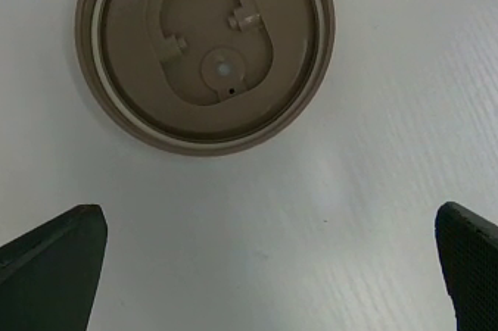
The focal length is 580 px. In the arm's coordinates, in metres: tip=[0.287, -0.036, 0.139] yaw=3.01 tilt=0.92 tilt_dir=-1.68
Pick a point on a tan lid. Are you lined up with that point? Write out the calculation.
Tan lid: at (209, 24)
Going straight down, the gripper lands at: (276, 198)
Offset right in the picture ≈ -0.030 m
Offset up in the picture ≈ 0.080 m
Picture right, in the arm's axes = (cos(yaw), sin(yaw)) = (cos(3.01), sin(3.01)) = (-0.991, 0.131)
Picture up, in the arm's axes = (-sin(yaw), cos(yaw)) = (-0.131, -0.991)
Move = offset right × picture right + offset up × picture up = -0.030 × (-0.991, 0.131) + 0.080 × (-0.131, -0.991) = (0.019, -0.083) m
Target = tip + move = (0.287, -0.036) + (0.019, -0.083) = (0.306, -0.119) m
Length of the move = √(0.019² + (-0.083)²) = 0.085 m
Lined up (within 0.02 m)? 0.085 ≥ 0.02, so no
